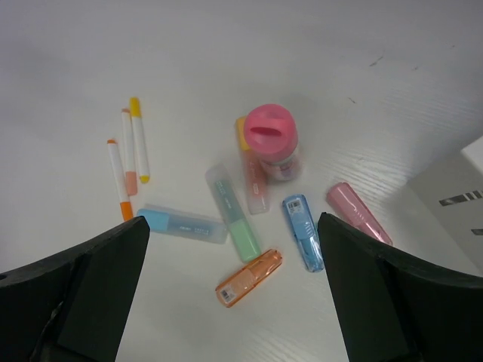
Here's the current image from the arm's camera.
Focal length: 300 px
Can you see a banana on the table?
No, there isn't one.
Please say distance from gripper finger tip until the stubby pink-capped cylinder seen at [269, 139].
9.7 cm
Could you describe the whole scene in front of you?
Several small, colorful stick-like and blocky items lie scattered on a pale surface, with a pink-topped cylinder standing among them. Part of a white box-like object shows at the right edge. Two dark gripper fingers reach in from the bottom corners.
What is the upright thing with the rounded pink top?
It is a short cylindrical container with a pink cap and a paler lower part.
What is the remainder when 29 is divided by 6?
Five
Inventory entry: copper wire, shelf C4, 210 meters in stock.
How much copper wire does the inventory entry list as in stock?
The entry lists 210 meters of copper wire in stock.
